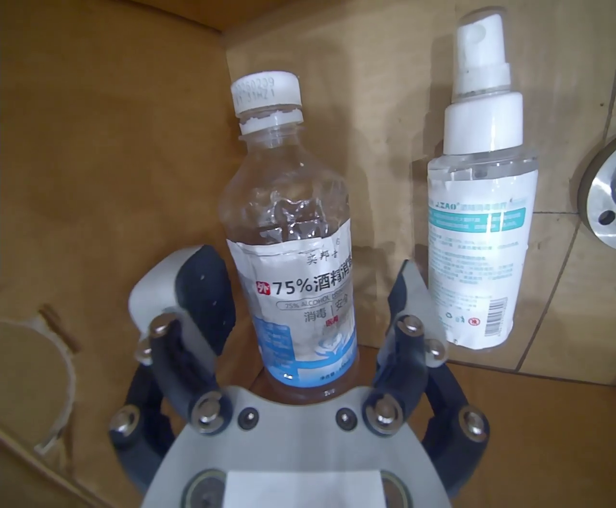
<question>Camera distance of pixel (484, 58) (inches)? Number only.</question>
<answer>3.6</answer>
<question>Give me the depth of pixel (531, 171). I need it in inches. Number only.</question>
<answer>3.8</answer>
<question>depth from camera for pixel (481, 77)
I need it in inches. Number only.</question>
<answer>3.7</answer>
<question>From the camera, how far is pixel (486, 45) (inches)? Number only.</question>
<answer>3.5</answer>
